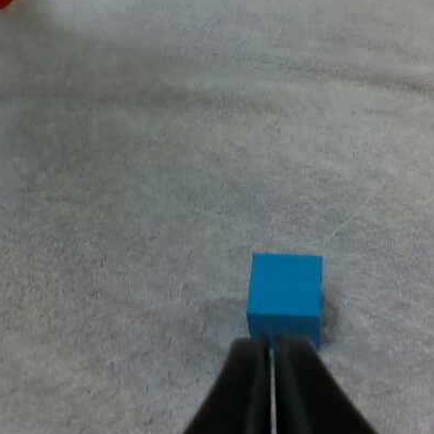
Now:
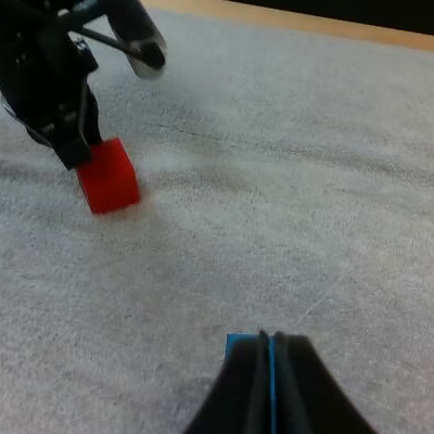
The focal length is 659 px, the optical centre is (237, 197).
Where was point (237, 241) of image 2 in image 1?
[261, 163]
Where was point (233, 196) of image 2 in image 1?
[257, 118]
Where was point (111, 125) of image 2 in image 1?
[129, 47]
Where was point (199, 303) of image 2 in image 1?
[223, 224]
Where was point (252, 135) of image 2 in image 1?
[276, 55]
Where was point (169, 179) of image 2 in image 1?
[191, 101]
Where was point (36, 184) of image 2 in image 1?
[56, 108]
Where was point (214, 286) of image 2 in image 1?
[239, 208]
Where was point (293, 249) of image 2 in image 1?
[319, 170]
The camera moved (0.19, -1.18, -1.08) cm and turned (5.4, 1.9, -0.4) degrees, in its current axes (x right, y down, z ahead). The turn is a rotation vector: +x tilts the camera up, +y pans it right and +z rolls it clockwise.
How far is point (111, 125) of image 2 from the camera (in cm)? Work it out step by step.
Match in image 1: (129, 47)
Lens distortion: small
Corrected for the turn = (129, 47) rotated by (-5.4, -1.9, 0.4) degrees = (109, 110)
Shift in y = 110 - 125 = -15 px
Pixels from centre = 110 - 197 = -87 px
Depth = (focal length * move down - pixels from centre * move ahead) / shift = (659 * (-1.18) - (-87) * (-1.08)) / (-15) = (-777.62 - 93.96) / (-15) = -871.58 / (-15) = 58.1 cm
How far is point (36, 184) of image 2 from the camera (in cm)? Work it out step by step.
Match in image 1: (56, 108)
Lens distortion: small
Corrected for the turn = (56, 108) rotated by (-5.4, -1.9, 0.4) degrees = (34, 169)
Shift in y = 169 - 184 = -15 px
Pixels from centre = 169 - 197 = -28 px
Depth = (focal length * move down - pixels from centre * move ahead) / shift = (659 * (-1.18) - (-28) * (-1.08)) / (-15) = (-777.62 - 30.24) / (-15) = -807.86 / (-15) = 53.9 cm
